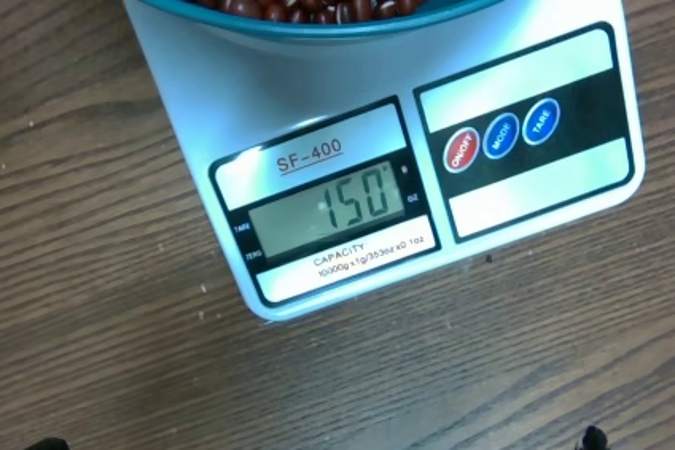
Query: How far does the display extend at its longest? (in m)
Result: 0.051 m
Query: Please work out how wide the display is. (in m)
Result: 0.018 m
